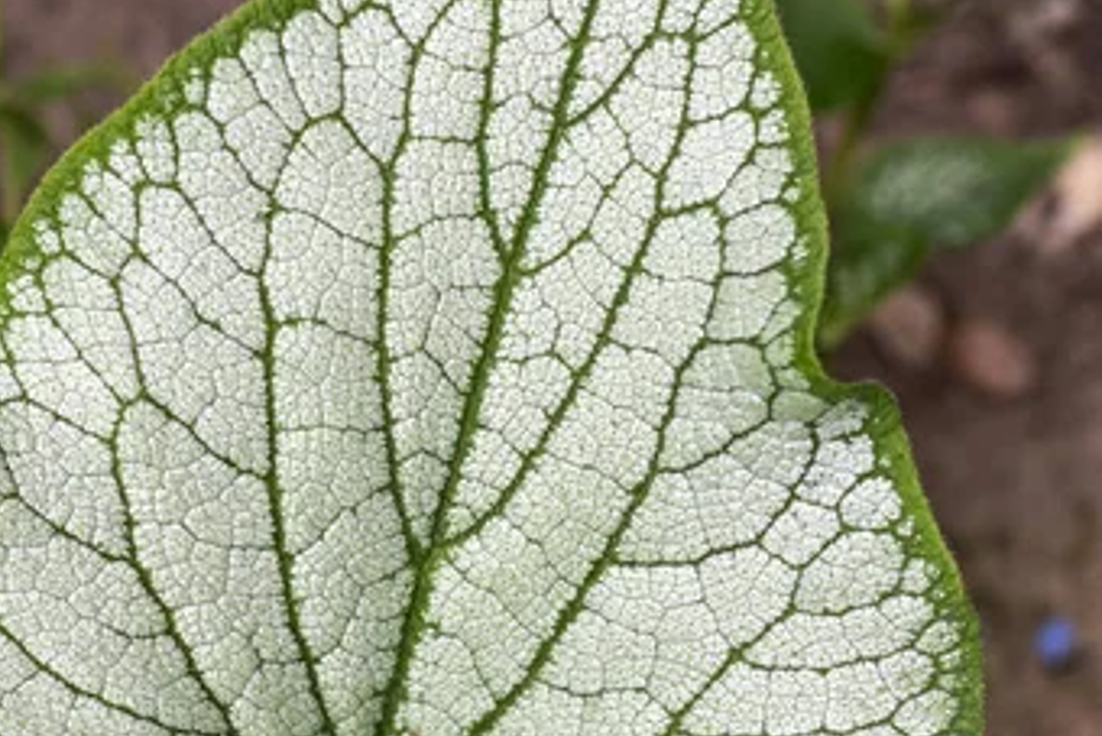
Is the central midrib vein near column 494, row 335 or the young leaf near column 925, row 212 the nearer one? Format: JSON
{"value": "central midrib vein"}

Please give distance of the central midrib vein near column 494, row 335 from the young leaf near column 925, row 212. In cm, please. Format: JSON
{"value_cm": 12.9}

